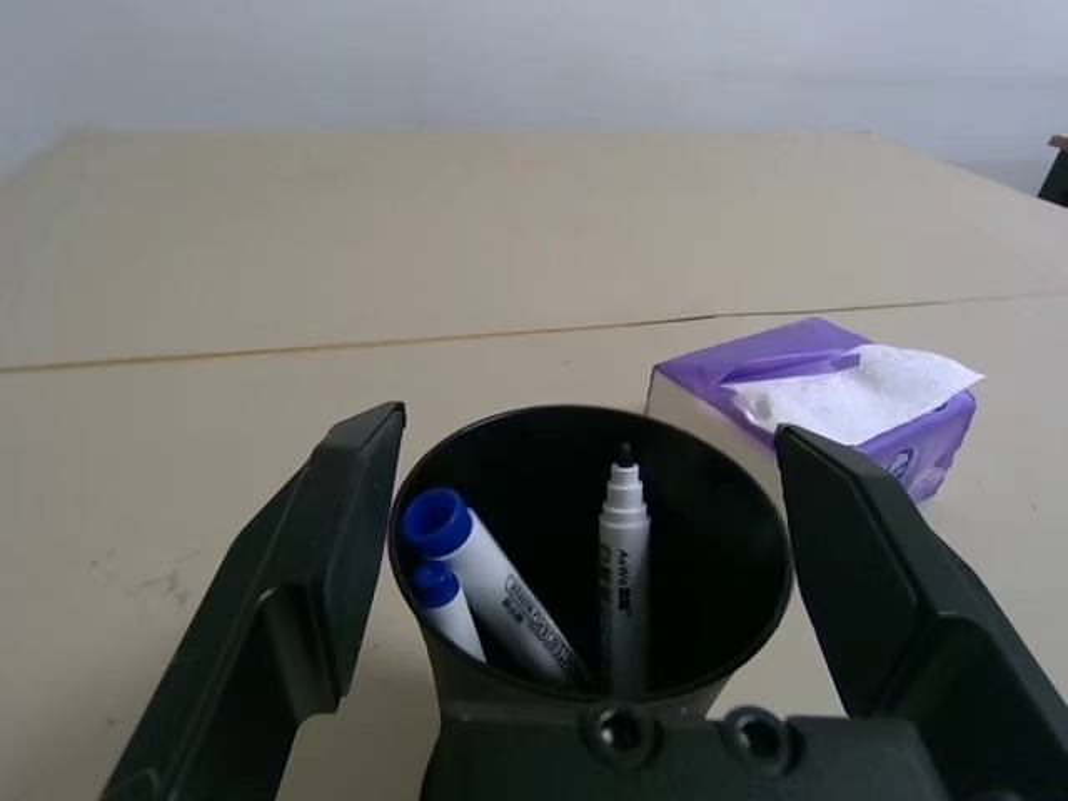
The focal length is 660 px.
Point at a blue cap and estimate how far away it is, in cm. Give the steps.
Location: (439, 524)
Endpoints: (413, 546), (460, 499)
Span in pixels = √((460 − 413)² + (546 − 499)²) = 66 px
Real span ≈ 1.1 cm
Distance from the camera = focal length × real span ÷ span in pixels = 660 × 1.1 ÷ 66 = 11.0 cm
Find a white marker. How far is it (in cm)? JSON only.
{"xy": [624, 521], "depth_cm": 13.3}
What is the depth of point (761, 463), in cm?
25.5
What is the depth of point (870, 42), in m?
1.035
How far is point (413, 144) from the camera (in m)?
0.792
